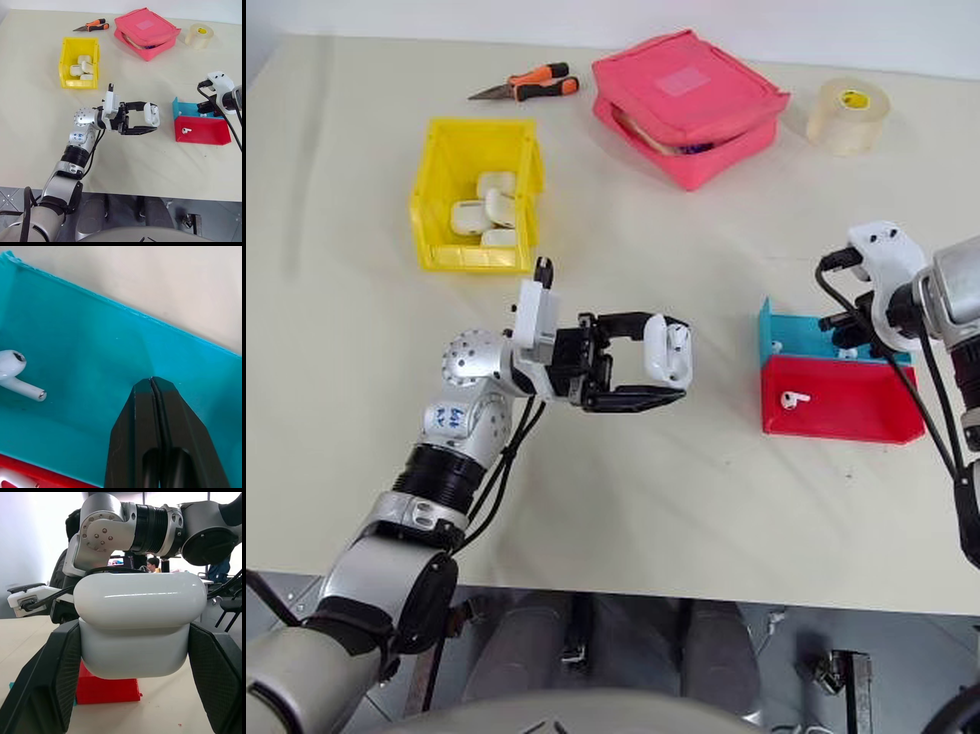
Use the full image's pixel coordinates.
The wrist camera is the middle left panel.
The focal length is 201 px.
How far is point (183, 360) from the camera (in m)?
0.12
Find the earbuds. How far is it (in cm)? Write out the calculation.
Location: (7, 369)
Endpoints: (9, 389), (24, 356)
Apparent size = sqrt((24 - 9)^2 + (389 - 356)^2) = 36 px
Physical size ≈ 1.9 cm
Distance = focal length * physical size / apparent size = 201 * 1.9 / 36 = 10.6 cm
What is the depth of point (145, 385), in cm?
8.6
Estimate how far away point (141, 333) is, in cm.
11.4
